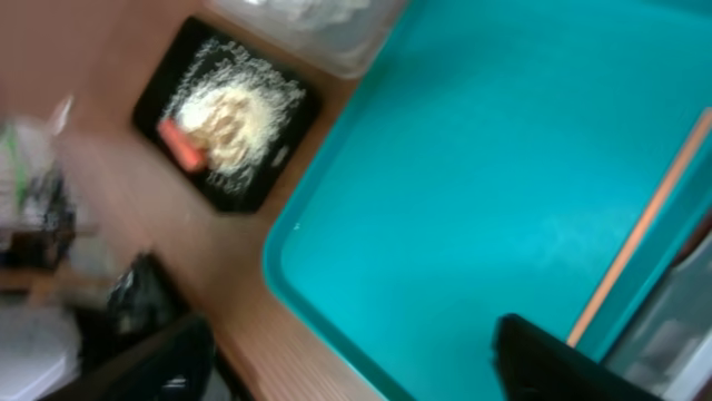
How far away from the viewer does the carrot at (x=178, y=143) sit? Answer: 48.7 centimetres
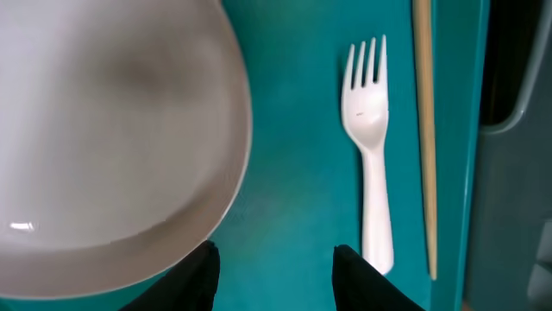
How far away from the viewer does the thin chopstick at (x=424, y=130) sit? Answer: 15.8 centimetres
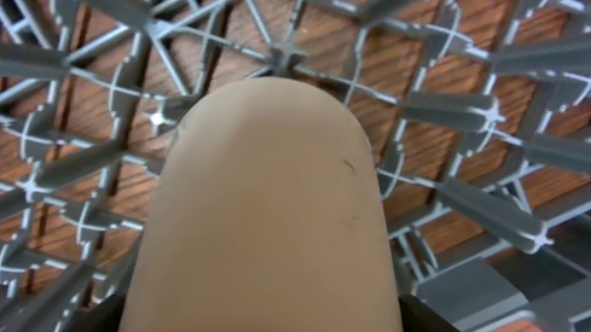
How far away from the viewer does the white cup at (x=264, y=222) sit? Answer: 7.6 centimetres
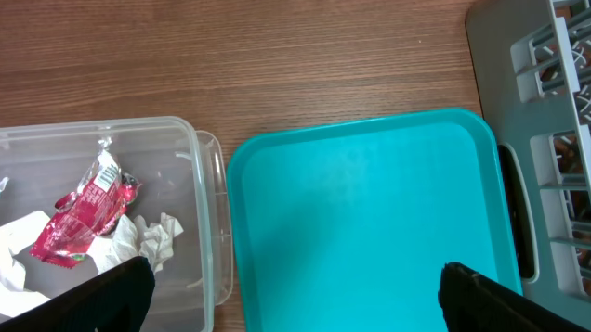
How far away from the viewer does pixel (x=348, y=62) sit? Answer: 35.4 centimetres
